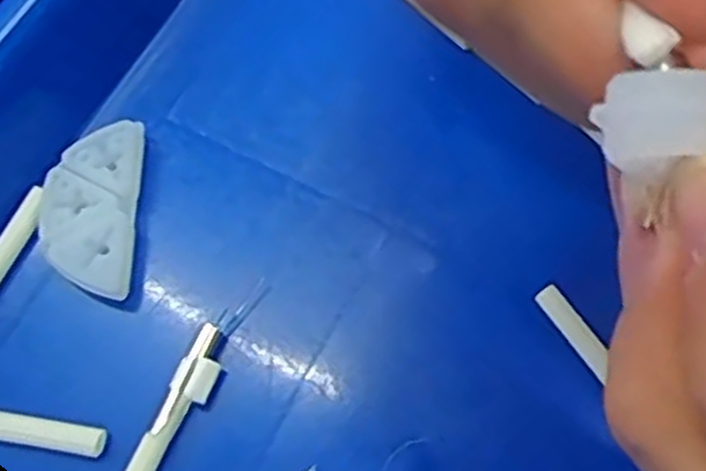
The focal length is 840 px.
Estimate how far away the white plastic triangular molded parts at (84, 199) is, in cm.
18.3
